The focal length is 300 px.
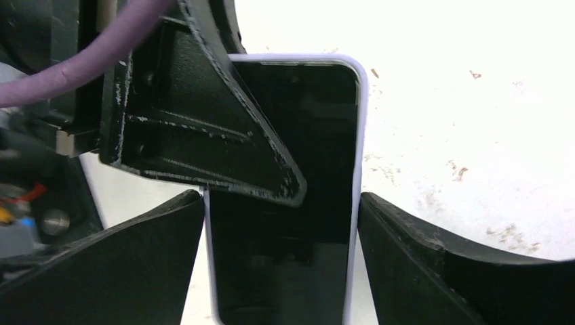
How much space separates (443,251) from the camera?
7.4 centimetres

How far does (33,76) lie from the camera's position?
0.101 meters

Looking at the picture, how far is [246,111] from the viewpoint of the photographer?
0.123 m

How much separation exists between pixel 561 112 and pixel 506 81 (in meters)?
0.051

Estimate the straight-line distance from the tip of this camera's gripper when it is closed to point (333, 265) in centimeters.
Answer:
4.6

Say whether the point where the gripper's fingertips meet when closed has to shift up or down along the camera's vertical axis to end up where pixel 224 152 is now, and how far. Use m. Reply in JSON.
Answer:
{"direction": "up", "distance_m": 0.023}

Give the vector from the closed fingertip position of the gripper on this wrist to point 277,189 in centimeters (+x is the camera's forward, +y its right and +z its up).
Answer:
(-1.4, -0.1, 0.5)

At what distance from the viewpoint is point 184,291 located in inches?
4.91

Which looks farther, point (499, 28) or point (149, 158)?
point (499, 28)

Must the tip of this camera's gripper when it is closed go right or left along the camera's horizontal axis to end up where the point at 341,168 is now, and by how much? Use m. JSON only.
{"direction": "right", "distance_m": 0.029}

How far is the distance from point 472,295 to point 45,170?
17.44 inches

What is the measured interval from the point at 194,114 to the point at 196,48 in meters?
0.026

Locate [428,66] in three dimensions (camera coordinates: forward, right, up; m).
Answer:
(0.289, 0.141, 0.095)

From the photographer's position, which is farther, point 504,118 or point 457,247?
point 504,118

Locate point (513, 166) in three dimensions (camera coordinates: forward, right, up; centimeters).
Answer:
(25.5, 20.0, -0.4)

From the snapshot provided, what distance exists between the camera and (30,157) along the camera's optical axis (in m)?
0.335

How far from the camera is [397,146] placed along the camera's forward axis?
281mm

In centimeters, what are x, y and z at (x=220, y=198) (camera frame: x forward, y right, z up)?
(14.9, -3.3, -1.8)

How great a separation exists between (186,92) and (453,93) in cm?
25.8

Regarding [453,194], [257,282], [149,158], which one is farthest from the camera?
[453,194]

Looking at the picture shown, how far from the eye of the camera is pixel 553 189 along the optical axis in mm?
245

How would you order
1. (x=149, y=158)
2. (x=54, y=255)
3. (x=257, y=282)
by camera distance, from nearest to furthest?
(x=54, y=255) < (x=149, y=158) < (x=257, y=282)

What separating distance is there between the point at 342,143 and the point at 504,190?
0.679 feet

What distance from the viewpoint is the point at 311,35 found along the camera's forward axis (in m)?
0.326

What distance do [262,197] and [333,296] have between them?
0.230 feet

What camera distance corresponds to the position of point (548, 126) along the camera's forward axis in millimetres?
255

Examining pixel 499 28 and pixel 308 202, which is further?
pixel 499 28
